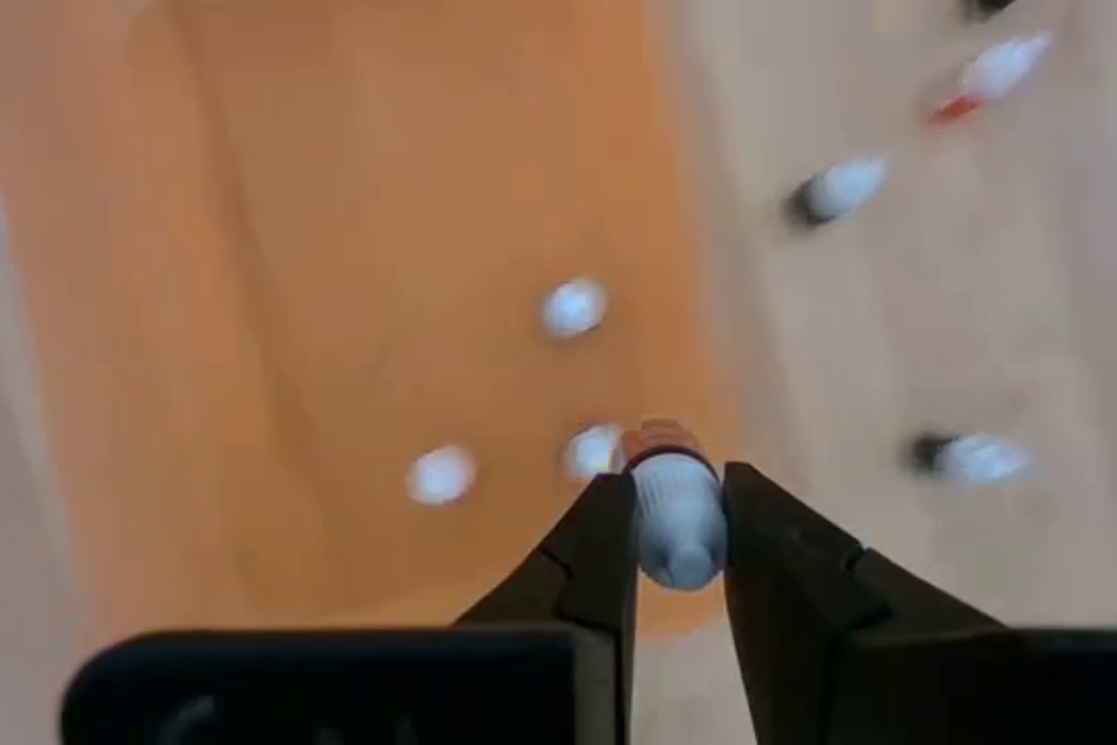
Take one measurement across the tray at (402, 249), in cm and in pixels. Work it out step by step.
Real size ≈ 23.2 cm
Edge pixels: (37, 349), (685, 216)
Size in pixels = √((685 - 37)² + (349 - 216)²) = 662 px
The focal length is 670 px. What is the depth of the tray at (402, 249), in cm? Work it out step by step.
Distance = focal length × real size / size in pixels = 670 × 23.2 / 662 = 23.5 cm
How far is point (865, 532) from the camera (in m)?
0.280
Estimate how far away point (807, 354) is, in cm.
27.4
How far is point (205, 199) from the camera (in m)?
0.231
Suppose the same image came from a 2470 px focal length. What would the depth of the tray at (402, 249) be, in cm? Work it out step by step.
Distance = focal length × real size / size in pixels = 2470 × 23.2 / 662 = 86.6 cm
